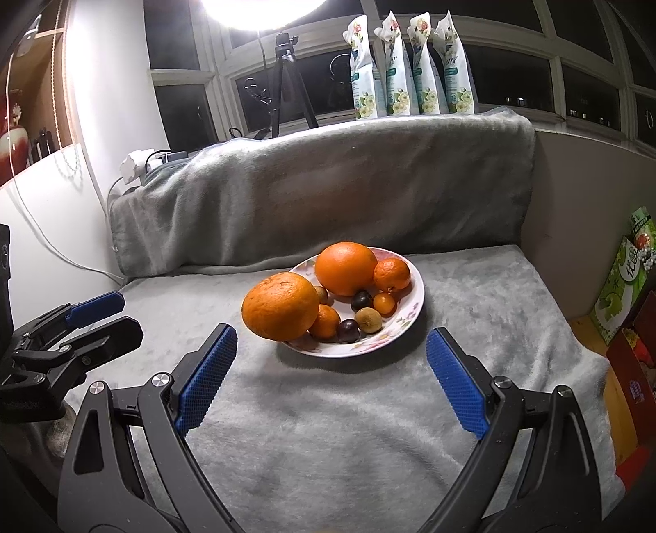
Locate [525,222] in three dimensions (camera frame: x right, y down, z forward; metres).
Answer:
(0.302, -0.057, 0.299)

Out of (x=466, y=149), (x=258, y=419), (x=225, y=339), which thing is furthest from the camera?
(x=466, y=149)

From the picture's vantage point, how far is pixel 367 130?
28.3 centimetres

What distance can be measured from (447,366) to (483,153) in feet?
0.965

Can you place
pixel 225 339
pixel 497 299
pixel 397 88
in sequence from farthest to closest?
pixel 397 88 → pixel 497 299 → pixel 225 339

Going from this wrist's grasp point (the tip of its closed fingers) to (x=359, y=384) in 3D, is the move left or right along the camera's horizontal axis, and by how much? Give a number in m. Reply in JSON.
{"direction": "right", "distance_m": 0.026}

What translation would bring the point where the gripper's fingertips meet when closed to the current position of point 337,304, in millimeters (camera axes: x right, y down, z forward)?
(9, 19, 176)

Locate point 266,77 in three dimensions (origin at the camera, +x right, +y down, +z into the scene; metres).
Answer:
(-0.278, -0.804, 0.884)

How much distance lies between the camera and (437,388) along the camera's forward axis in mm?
184

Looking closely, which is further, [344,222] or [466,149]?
[344,222]

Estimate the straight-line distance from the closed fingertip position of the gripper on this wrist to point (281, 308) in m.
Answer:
0.085

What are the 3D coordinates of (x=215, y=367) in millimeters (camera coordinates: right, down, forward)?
(-46, 44, 88)

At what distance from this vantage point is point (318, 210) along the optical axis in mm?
350

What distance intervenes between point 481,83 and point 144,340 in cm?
137.7

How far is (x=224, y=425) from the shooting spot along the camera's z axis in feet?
0.614

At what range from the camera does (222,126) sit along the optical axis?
37.58 inches

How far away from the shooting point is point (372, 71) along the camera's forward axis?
0.359m

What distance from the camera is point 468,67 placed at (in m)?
0.309

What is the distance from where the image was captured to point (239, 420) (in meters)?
0.193

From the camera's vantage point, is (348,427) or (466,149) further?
(466,149)

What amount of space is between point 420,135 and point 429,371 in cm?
26.7

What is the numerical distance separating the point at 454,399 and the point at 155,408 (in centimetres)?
10.5

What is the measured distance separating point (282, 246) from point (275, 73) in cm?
30.3

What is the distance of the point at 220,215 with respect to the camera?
38.5 cm

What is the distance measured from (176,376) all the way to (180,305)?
0.362 meters

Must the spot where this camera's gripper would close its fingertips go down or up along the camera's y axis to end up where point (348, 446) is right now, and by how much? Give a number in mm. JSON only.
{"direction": "down", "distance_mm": 110}
